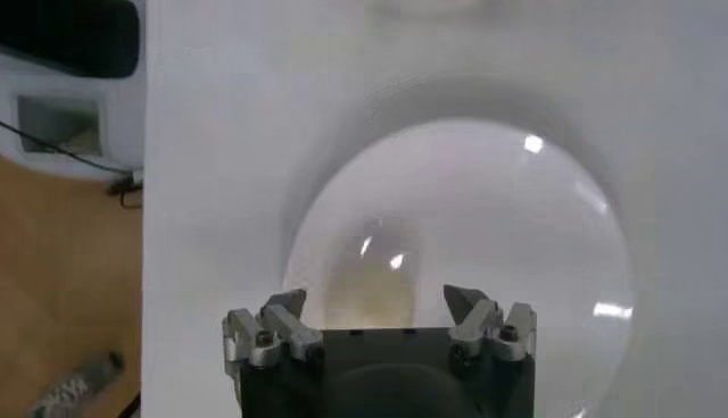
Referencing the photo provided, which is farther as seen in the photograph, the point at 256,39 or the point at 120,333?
the point at 120,333

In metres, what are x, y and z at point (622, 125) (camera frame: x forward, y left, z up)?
(0.364, -0.252, 0.089)

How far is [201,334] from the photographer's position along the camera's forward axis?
343 millimetres

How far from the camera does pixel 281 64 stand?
0.34 m

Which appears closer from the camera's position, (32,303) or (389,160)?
(389,160)

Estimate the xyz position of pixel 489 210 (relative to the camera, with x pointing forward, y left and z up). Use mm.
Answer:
(352, -116, 5)

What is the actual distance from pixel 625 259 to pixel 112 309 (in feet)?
4.04

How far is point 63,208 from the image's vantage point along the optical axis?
104.3 cm

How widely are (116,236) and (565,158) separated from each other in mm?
1151

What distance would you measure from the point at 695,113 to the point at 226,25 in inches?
18.13

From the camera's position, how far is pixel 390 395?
0.13 meters

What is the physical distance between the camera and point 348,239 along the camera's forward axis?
33.9 centimetres

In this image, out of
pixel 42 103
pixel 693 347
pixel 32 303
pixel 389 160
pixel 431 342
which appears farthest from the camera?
pixel 32 303

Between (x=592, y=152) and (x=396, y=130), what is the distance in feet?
0.64

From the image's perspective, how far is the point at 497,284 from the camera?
1.173 ft

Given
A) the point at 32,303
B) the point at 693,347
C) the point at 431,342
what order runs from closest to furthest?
the point at 431,342
the point at 693,347
the point at 32,303

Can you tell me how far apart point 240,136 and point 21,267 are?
3.697 feet

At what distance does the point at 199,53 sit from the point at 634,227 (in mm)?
447

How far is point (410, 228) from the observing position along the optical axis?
348 millimetres

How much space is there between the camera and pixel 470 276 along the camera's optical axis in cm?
35.6

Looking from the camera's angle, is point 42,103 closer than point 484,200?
No

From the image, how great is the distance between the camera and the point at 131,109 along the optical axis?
0.82 metres

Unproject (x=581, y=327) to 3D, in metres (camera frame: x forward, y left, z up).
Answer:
(0.356, -0.206, -0.107)
